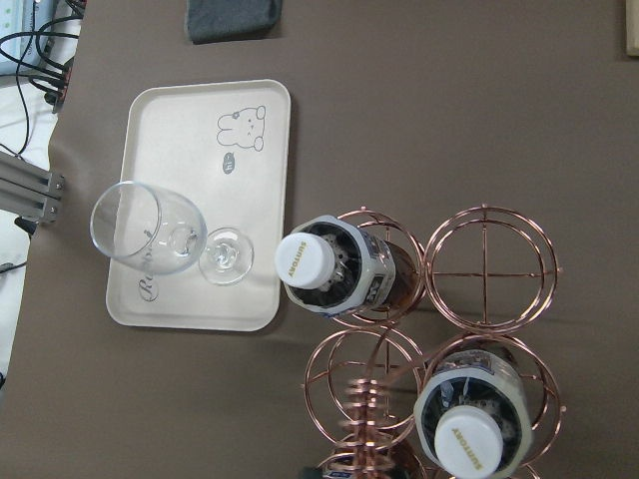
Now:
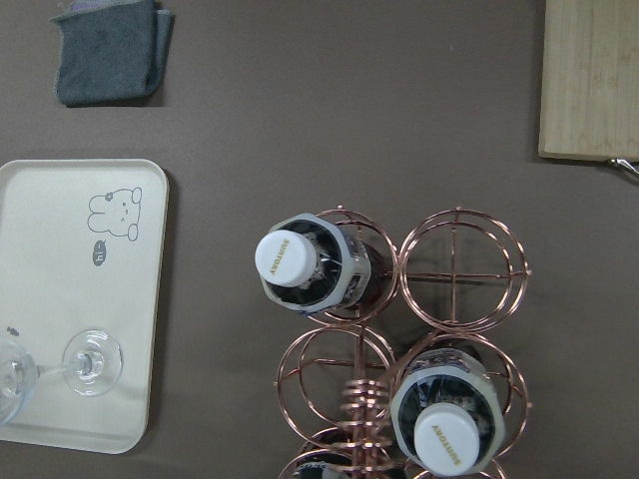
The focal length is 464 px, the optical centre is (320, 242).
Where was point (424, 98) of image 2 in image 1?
[521, 15]
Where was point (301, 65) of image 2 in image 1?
out of view
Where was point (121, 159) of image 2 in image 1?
[247, 81]
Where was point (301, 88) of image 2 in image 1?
[407, 14]
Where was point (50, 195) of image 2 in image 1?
[182, 117]
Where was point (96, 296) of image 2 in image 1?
[227, 200]
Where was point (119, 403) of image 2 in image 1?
[251, 290]
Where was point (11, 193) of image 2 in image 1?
[146, 117]
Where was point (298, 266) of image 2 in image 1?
moved
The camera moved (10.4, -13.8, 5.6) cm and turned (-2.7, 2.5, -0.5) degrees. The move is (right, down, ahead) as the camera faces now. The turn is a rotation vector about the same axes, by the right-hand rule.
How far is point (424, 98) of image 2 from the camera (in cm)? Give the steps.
Match in image 1: (521, 15)
Lens distortion: small
Without the rotation = (521, 15) rotated by (2.7, -2.5, 0.5) degrees = (504, -7)
Parallax in y = -7 − 98 = -105 px
Pixels from centre = -7 − 242 = -249 px
Depth = (focal length × move down − pixels from centre × move ahead) / parallax = (464 × (-13.8) − (-249) × 5.6) / (-105) = (-6403.2 − (-1394.4)) / (-105) = -5008.8 / (-105) = 47.7 cm
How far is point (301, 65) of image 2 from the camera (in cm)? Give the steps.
Match in image 1: out of view, so can't triangulate
Depth by eye ≈ 49.8 cm
